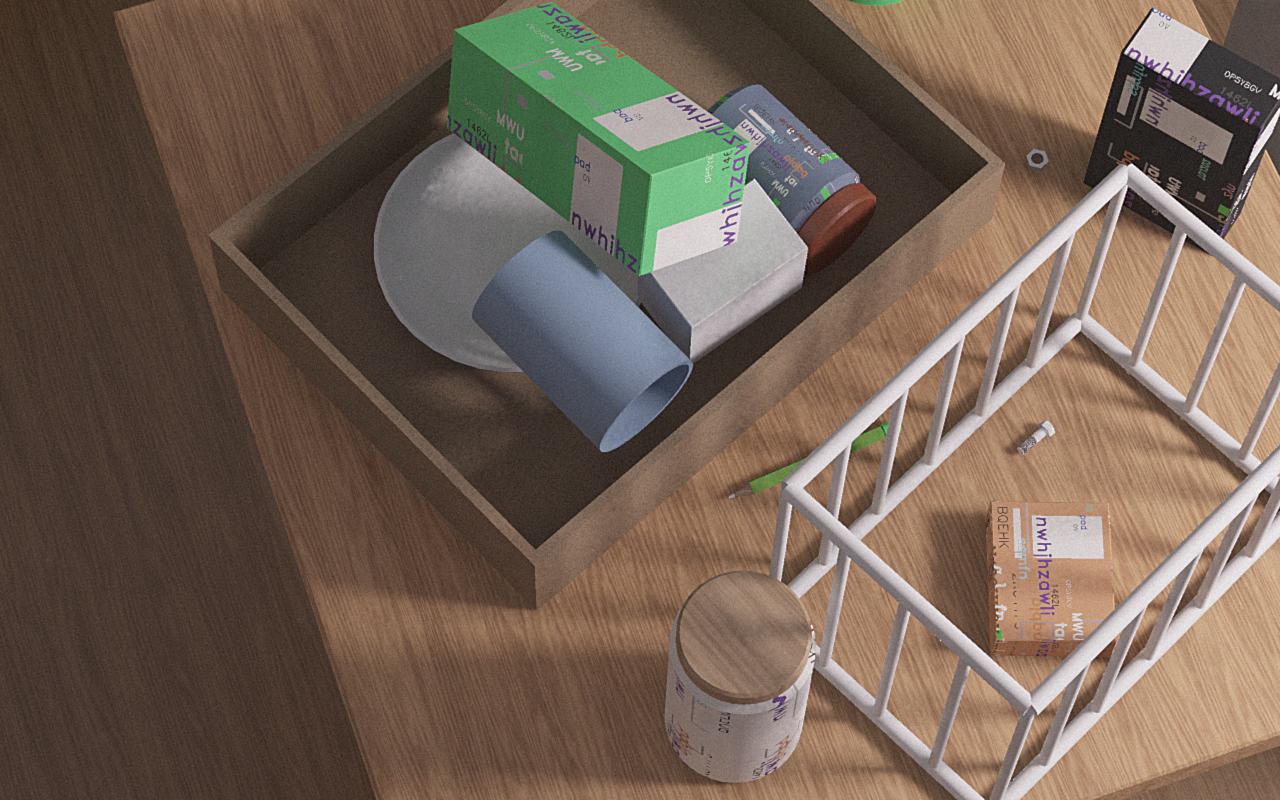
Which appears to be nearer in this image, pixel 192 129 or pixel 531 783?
pixel 531 783

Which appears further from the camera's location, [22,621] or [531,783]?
[22,621]

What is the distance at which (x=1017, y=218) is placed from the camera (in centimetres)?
213.1

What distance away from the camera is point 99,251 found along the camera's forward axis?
2802mm

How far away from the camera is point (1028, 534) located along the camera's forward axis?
2009 mm

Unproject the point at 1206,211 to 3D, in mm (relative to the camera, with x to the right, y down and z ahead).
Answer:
(359, -120, 2080)

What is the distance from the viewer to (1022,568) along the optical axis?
6.559ft

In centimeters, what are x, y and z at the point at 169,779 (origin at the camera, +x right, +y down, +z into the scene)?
(-37.4, 30.2, 260.8)

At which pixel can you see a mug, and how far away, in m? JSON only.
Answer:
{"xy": [581, 340], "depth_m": 1.931}

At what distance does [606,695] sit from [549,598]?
0.234ft

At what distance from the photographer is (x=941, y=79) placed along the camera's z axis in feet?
7.129

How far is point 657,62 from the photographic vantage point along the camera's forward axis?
2.172m

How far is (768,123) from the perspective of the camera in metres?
2.070

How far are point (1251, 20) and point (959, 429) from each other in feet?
2.790

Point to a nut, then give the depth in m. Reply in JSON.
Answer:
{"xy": [1036, 155], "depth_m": 2.146}

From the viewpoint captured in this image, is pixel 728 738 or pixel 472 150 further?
pixel 472 150

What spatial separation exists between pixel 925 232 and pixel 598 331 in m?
0.239

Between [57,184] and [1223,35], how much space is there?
103.2 centimetres

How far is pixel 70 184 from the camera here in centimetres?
282.9
